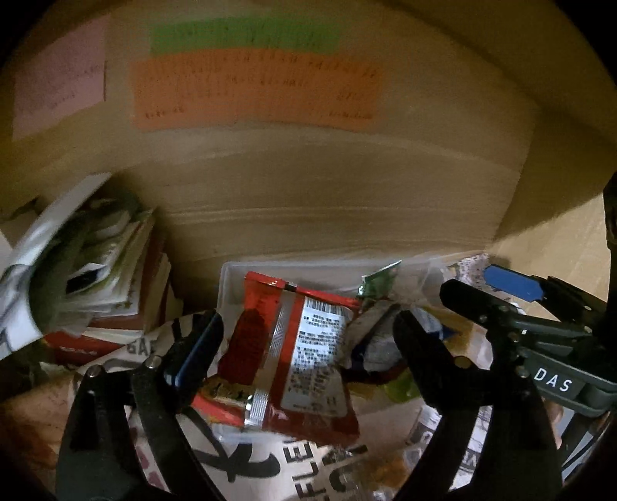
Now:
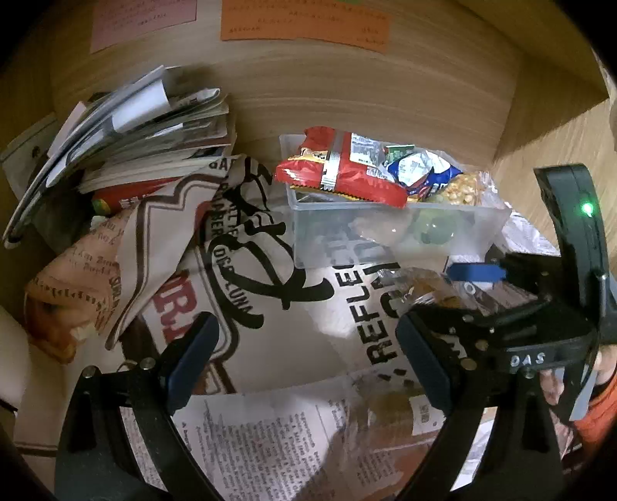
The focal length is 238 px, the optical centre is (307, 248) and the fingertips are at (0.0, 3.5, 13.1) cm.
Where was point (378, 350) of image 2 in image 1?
out of view
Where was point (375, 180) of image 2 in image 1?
[313, 430]
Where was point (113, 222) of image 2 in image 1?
[55, 390]
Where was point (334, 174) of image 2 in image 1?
[260, 417]
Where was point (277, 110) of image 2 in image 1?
[220, 225]
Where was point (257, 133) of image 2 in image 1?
[197, 253]
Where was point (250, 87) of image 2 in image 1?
[180, 197]
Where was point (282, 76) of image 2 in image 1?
[219, 181]
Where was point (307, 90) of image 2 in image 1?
[256, 198]
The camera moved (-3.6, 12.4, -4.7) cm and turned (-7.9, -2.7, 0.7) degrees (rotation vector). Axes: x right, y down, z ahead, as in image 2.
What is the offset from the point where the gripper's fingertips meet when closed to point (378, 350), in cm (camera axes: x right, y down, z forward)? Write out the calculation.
Same point in image 1: out of view, so can't triangulate
Depth ~ 16.4 cm
Right of the camera ~ 5.4 cm
Down from the camera ~ 7.8 cm
Offset = (right, down, depth) - fingertips = (5.4, 7.8, 16.4) - (0.0, 3.5, 13.1) = (5.4, 4.3, 3.3) cm
Between the fingers? no
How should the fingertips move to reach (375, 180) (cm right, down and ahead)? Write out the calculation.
Same point in image 1: (313, 430)
Lens distortion: too large to triangulate
Depth ~ 15.3 cm
Right of the camera ~ 4.6 cm
Down from the camera ~ -4.7 cm
Offset = (right, down, depth) - fingertips = (4.6, -4.7, 15.3) - (0.0, 3.5, 13.1) = (4.6, -8.2, 2.2) cm
Between the fingers? no
